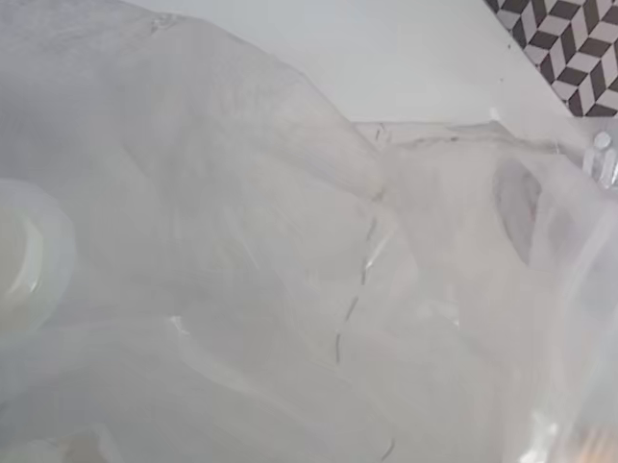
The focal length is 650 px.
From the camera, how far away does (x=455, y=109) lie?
0.569m

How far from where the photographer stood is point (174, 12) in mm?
513

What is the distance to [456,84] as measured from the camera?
589 mm

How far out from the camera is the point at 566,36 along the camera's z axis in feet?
2.106
